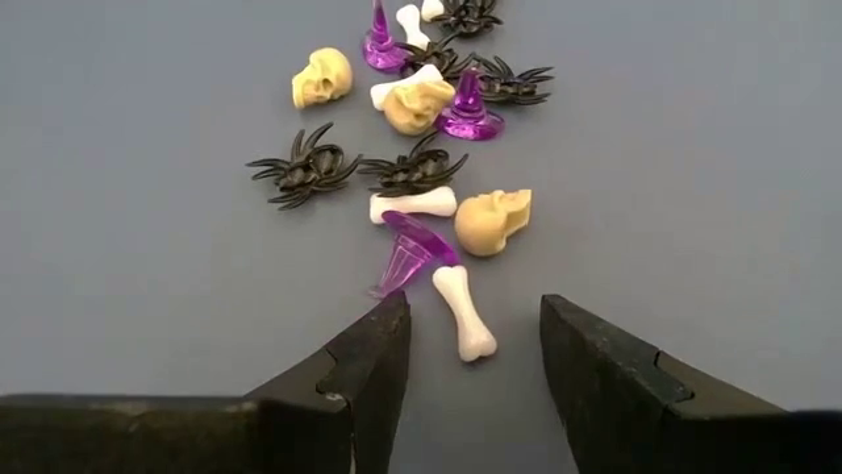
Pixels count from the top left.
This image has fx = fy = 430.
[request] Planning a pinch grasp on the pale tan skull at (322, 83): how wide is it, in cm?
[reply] Roughly 2.0 cm.
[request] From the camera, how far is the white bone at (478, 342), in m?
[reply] That's 0.104 m.
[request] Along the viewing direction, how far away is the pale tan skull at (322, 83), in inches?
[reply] Maybe 5.6 in.
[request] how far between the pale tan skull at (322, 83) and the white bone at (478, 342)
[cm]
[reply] Around 9.9 cm, point to point.
